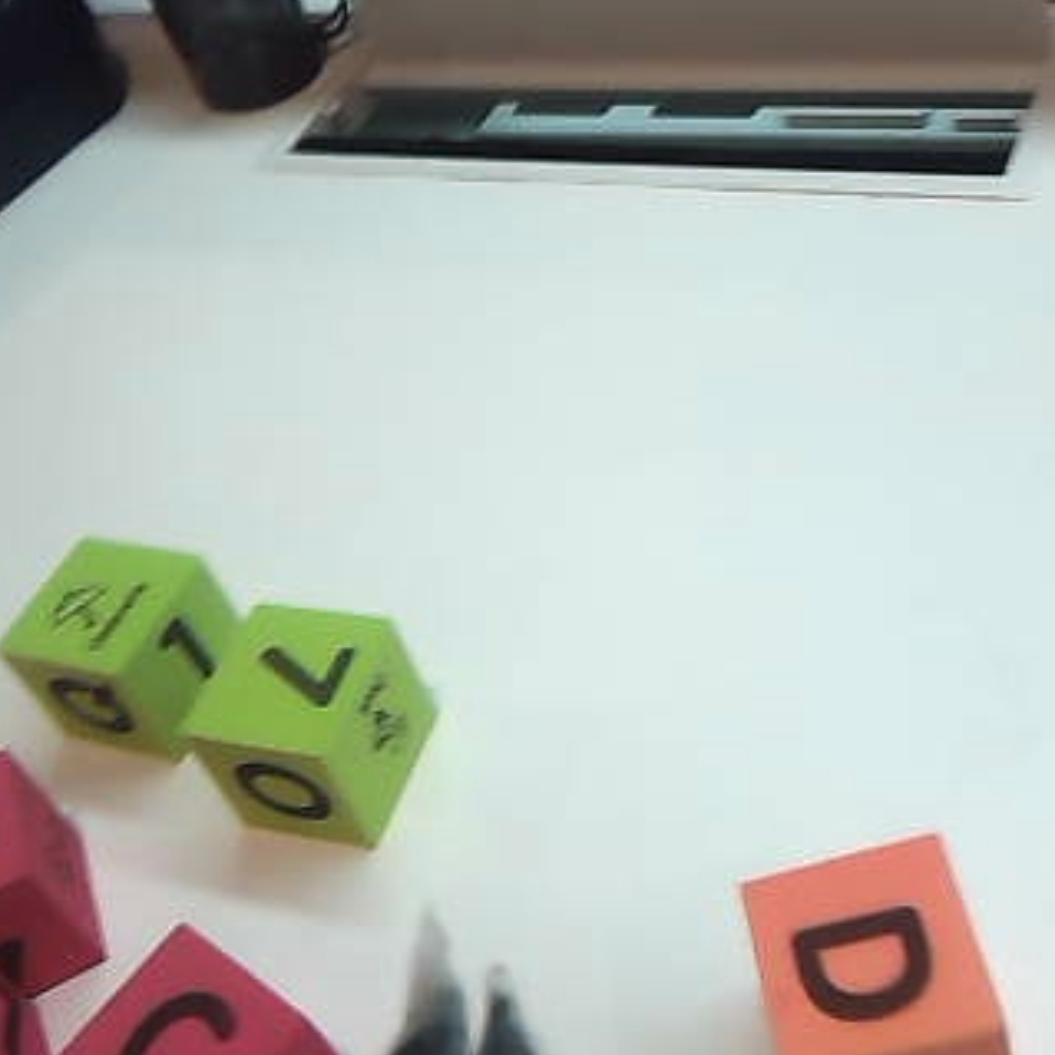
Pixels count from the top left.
> Let me know whether the lime-green cube at (x=309, y=729) exceeds 10 centimetres in width.
A: No B: Yes
A
> How far back from the lens is the yellow-orange block at (x=874, y=977)?
A: 34 centimetres B: 24 centimetres
A
> If I'm looking through this camera, how far away is the lime-green cube at (x=309, y=729)?
A: 43 centimetres B: 79 centimetres
A
